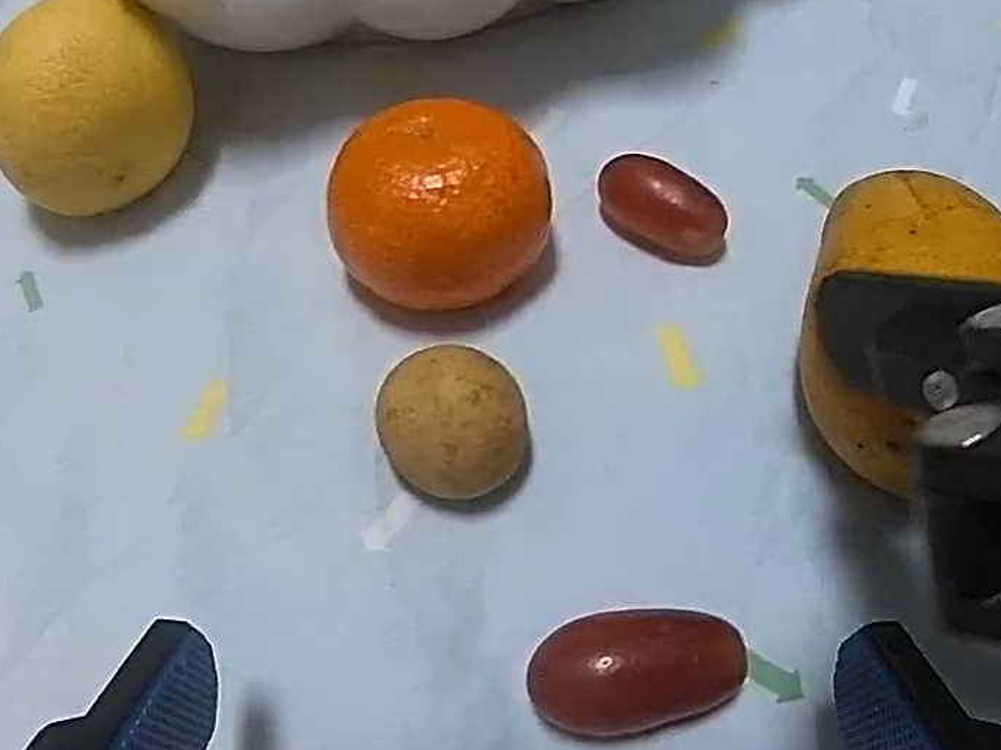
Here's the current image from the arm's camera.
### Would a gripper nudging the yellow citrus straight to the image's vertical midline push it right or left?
right

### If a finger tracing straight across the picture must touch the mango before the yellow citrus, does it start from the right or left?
right

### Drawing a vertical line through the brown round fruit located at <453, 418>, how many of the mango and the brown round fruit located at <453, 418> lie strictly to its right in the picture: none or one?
one

